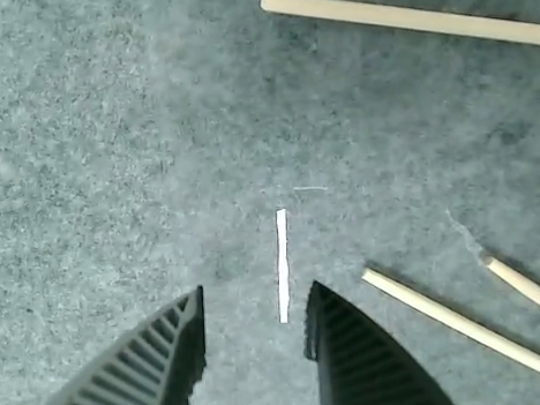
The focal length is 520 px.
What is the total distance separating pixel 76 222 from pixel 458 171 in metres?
0.142

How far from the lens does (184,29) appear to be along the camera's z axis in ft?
0.574

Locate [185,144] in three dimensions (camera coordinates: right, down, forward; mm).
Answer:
(-30, -21, 187)

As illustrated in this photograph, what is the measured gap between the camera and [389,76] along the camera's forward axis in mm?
178

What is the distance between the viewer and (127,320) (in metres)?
0.209

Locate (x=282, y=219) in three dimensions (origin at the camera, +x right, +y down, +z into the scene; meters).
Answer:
(0.004, 0.006, 0.194)

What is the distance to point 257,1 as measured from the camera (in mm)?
172

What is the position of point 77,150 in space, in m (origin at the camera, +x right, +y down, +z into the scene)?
(-0.070, -0.019, 0.188)

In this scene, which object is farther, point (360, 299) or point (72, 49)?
point (360, 299)

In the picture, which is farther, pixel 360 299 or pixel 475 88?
pixel 360 299

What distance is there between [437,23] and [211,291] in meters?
0.124

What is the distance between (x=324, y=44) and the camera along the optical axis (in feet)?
0.575

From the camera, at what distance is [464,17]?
170mm

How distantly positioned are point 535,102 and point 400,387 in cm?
12.6

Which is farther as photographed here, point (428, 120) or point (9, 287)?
point (9, 287)

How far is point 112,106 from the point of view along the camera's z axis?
0.183 m

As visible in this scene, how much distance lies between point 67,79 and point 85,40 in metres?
0.015

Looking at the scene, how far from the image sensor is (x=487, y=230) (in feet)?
0.632

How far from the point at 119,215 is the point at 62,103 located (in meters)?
0.045

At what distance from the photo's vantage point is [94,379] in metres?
0.093

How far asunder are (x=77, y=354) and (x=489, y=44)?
194mm
